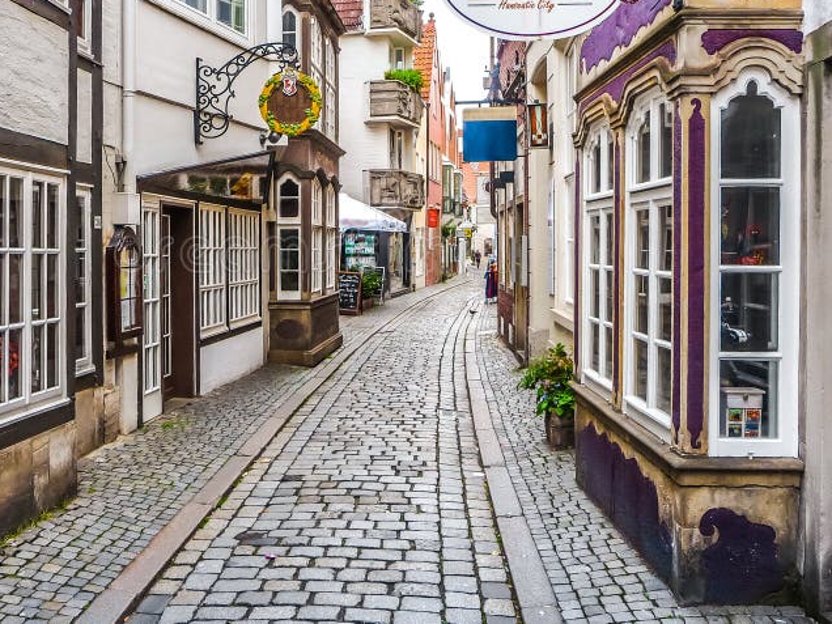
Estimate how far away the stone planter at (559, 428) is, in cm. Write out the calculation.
Edge pixels: (554, 412), (554, 449)
Real span: about 34.7 cm
Span in pixels = 449 - 412 = 37 px
Focal length: about 960 px
Distance from the camera = focal length * real span / span in pixels = 960 * 34.7 / 37 = 900.3 cm
